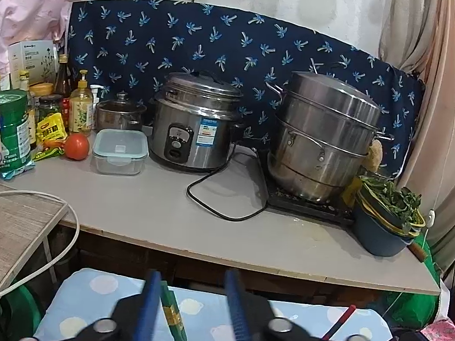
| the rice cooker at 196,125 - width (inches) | 10 |
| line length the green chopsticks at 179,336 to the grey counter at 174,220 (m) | 0.38 |
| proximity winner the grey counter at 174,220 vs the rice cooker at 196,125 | grey counter |
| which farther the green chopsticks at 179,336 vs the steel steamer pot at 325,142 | steel steamer pot |
